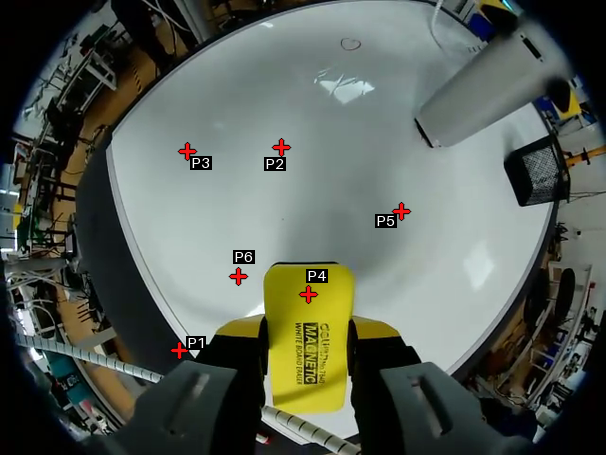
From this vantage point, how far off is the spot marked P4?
90 mm

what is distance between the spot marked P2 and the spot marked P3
106 mm

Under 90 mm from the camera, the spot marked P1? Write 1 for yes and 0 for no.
0

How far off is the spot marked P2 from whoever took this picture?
171 mm

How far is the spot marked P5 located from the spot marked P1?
285 mm

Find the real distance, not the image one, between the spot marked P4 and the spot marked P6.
102 mm

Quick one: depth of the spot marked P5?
167 mm

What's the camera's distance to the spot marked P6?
169 mm

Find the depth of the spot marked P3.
174 mm

